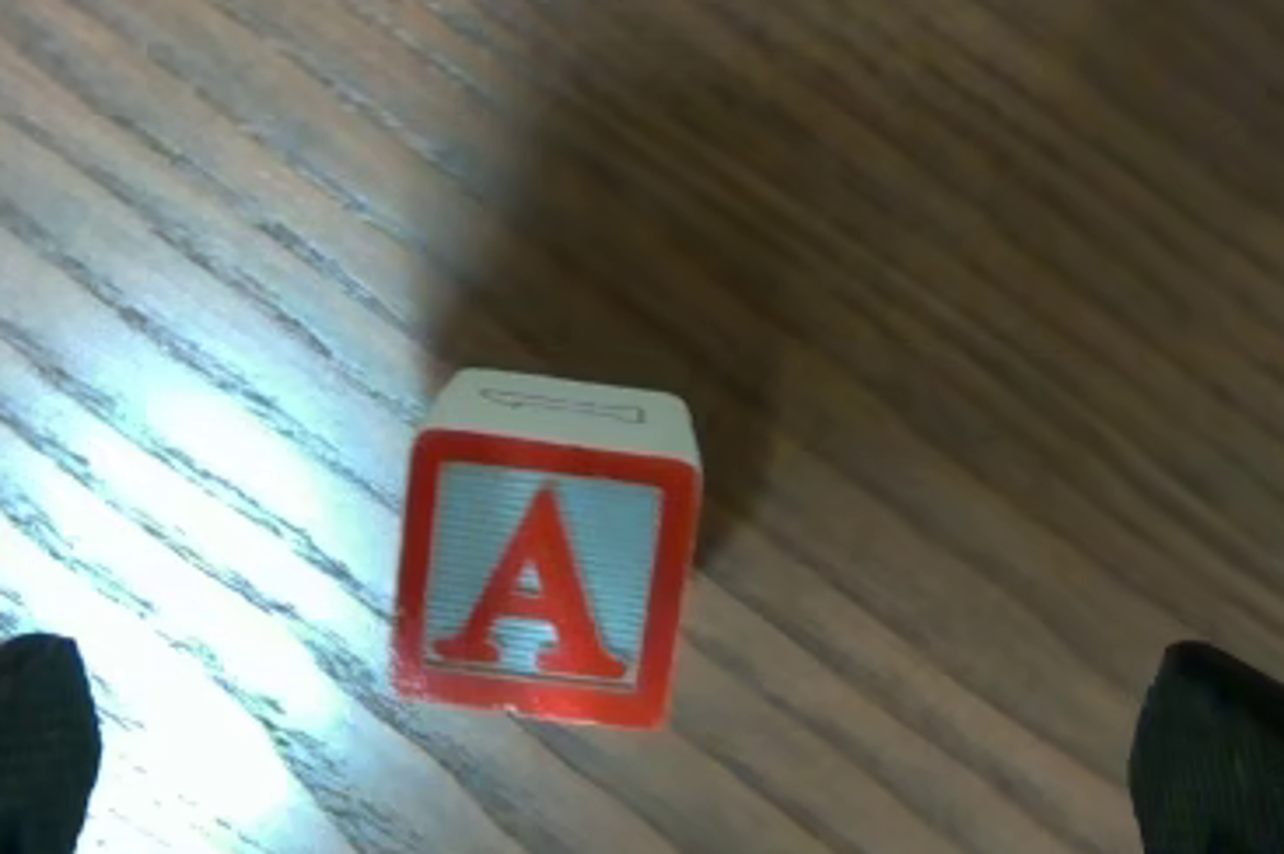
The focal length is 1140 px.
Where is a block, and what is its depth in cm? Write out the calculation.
Pixel: (551, 467)
Opposite edges: (408, 530), (686, 567)
Apparent span = √((686 − 408)² + (567 − 530)²) = 280 px
Actual span ≈ 2.9 cm
Depth = focal length × actual span ÷ apparent span = 1140 × 2.9 ÷ 280 = 11.8 cm
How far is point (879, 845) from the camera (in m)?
0.153
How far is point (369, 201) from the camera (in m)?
0.142
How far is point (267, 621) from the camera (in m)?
0.150
